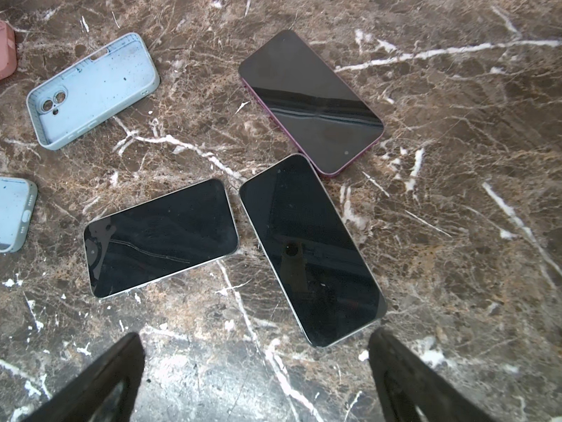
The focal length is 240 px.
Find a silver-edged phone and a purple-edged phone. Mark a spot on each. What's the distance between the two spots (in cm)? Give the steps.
Silver-edged phone: pixel (161, 237), depth ≈ 22.3 cm
Purple-edged phone: pixel (310, 100), depth ≈ 22.3 cm
Gap across the image ≈ 18.6 cm
Depth gap = 22.3 − 22.3 = 0.0 cm
Total distance = √(gap across the image² + depth gap²) = √(18.6² + 0.0²) = 18.6 cm
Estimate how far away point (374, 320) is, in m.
0.185
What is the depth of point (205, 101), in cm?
25.0
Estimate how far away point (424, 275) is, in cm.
19.2
